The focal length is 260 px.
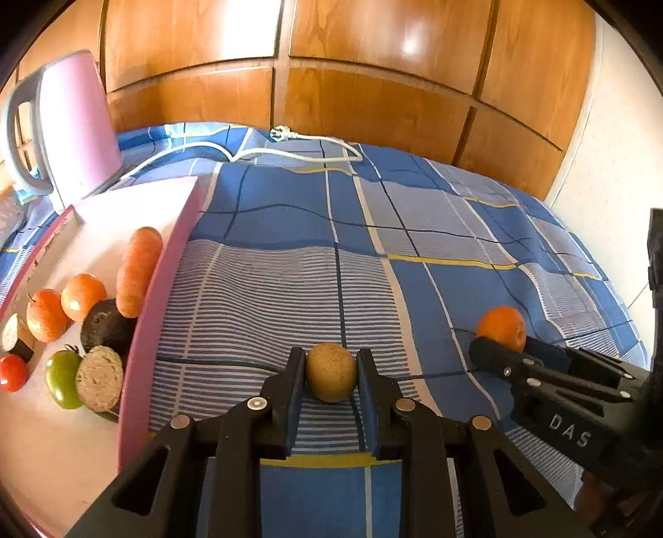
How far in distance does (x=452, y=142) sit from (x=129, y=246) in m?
0.57

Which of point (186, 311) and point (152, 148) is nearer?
point (186, 311)

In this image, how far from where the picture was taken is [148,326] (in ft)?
0.36

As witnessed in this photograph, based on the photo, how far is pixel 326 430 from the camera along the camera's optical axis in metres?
0.11

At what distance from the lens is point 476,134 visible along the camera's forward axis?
411 millimetres

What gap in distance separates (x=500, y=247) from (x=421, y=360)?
0.21 m

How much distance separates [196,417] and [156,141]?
49.8cm

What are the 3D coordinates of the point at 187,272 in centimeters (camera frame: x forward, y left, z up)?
(16.7, 10.5, 1.2)

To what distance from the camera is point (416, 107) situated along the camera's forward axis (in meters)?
0.38

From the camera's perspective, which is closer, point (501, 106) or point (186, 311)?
point (186, 311)

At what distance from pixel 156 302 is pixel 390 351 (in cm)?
14.3

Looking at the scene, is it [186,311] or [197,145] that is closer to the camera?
[186,311]

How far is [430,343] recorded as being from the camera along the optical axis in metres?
0.15

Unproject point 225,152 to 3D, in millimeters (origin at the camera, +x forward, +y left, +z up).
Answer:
(330, 160, 210)

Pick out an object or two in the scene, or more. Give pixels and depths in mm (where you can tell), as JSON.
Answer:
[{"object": "pink tray", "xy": [153, 315], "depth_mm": 120}, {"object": "blue checked blanket", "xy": [265, 289], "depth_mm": 168}, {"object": "red tomato", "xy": [13, 373]}, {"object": "green tomato", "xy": [64, 379]}, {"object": "pink kettle", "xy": [75, 124]}, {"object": "dark avocado", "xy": [106, 325]}]

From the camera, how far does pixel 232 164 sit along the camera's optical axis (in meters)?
0.26

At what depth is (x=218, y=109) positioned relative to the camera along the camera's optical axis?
34.9 centimetres

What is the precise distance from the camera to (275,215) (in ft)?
0.75
